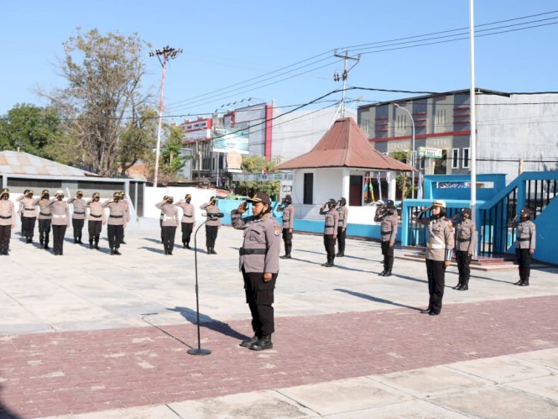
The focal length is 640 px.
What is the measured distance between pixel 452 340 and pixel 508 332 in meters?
1.20

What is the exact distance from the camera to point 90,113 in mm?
45566

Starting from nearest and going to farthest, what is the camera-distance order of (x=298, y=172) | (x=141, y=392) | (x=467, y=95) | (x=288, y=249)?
1. (x=141, y=392)
2. (x=288, y=249)
3. (x=298, y=172)
4. (x=467, y=95)

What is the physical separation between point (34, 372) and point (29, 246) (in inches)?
562

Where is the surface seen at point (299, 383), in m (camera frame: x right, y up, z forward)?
(0.20, -1.70, 6.30)

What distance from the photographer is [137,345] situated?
7.54m

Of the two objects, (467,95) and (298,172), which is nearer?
(298,172)

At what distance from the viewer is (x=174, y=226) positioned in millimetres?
18705

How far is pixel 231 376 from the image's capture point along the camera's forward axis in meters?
6.43

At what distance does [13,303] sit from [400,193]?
53.1 meters

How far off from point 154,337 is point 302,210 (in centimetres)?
2794

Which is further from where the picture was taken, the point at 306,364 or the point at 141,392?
the point at 306,364

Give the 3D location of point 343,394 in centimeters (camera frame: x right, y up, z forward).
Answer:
(60, -171, 600)

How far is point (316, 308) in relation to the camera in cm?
1070

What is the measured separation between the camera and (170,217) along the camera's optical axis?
731 inches

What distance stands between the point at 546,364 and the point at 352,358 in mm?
2220

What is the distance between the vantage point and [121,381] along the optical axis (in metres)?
6.07

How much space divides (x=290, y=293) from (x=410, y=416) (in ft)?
22.7

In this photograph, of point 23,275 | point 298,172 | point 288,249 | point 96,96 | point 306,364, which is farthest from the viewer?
point 96,96

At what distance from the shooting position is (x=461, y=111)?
186 feet

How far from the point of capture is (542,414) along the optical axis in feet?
18.4

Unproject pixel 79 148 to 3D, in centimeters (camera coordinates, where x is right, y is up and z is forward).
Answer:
(-1448, 444, 4648)

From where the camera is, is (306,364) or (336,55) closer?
(306,364)
